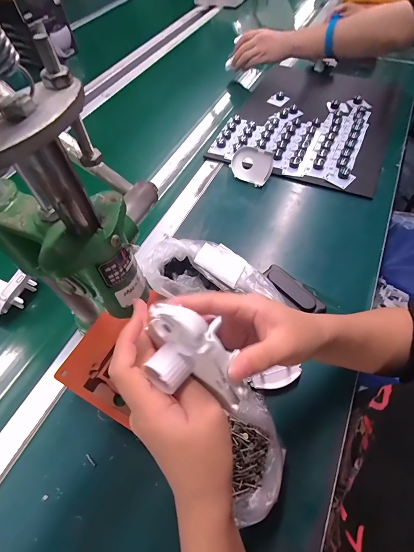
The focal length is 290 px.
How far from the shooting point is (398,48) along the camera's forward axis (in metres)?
0.69

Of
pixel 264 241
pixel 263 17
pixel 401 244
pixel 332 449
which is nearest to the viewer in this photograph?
pixel 332 449

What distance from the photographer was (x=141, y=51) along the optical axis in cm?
113.2

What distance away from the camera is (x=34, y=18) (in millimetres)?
859

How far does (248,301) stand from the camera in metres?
0.23

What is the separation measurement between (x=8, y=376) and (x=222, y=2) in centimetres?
142.5

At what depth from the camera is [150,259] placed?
448 mm

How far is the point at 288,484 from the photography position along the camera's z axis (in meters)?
0.32

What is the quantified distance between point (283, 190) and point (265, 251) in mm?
153

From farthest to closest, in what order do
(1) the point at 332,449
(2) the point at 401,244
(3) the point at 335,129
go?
(2) the point at 401,244, (3) the point at 335,129, (1) the point at 332,449

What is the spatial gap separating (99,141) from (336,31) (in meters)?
1.25

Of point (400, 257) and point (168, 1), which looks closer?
point (400, 257)

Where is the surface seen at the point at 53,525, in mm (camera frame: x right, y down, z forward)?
(-187, 304, 356)

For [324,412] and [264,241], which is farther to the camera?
[264,241]

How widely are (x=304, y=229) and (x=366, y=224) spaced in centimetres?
11.1

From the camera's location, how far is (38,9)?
85.5 centimetres

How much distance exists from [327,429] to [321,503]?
0.07 meters

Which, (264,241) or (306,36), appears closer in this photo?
(264,241)

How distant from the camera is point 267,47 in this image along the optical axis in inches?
27.74

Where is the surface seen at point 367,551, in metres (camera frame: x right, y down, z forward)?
(0.114, 0.195, 0.207)

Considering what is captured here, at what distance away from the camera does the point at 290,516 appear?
0.30 m

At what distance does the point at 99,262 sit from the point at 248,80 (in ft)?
3.51

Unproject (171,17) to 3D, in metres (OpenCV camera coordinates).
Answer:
(-0.176, -1.285, 1.449)
